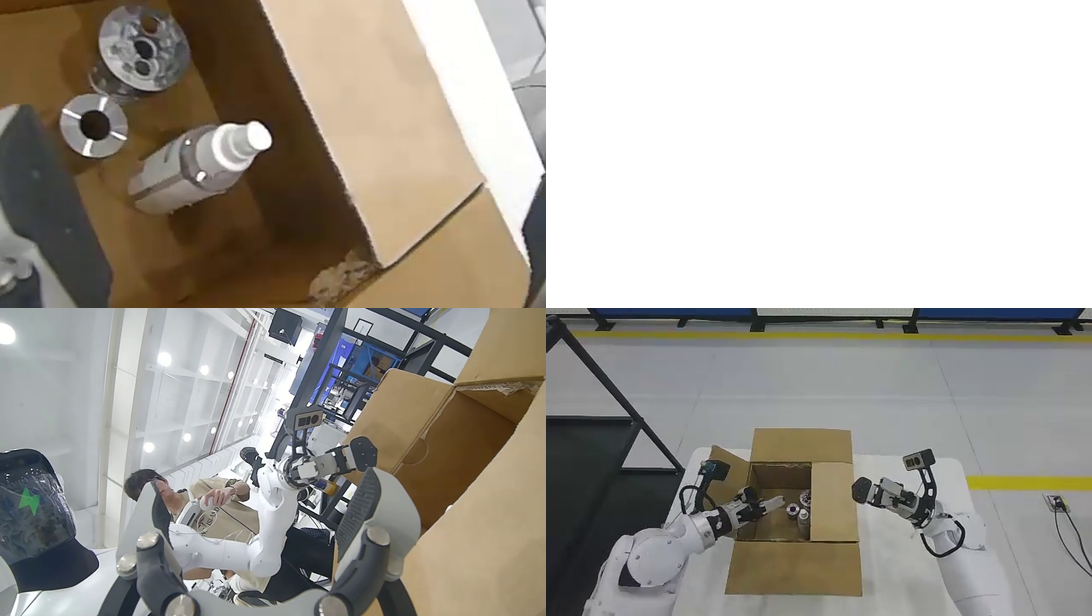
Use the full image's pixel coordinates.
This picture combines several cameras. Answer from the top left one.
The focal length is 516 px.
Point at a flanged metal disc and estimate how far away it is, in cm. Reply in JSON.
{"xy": [140, 50], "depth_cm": 32.4}
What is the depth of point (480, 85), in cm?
68.2
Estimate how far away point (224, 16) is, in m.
0.372
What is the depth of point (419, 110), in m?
0.309
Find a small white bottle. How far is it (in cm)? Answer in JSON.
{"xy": [196, 166], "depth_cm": 27.4}
